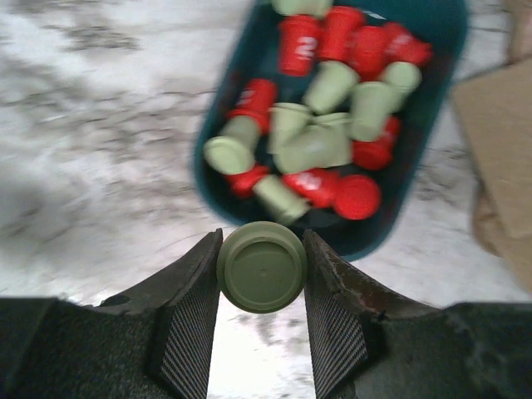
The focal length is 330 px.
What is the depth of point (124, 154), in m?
0.304
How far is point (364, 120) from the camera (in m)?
0.259
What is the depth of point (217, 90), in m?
0.241
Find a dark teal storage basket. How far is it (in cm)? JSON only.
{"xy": [438, 21], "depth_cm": 27.2}
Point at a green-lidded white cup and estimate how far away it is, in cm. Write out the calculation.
Location: (335, 81)
Endpoints: (313, 111), (344, 64)
Size in the image = √((344 − 313)² + (111 − 64)²) = 56 px
Actual size ≈ 4.6 cm
Distance = focal length × actual size ÷ size in the image = 330 × 4.6 ÷ 56 = 27.1 cm
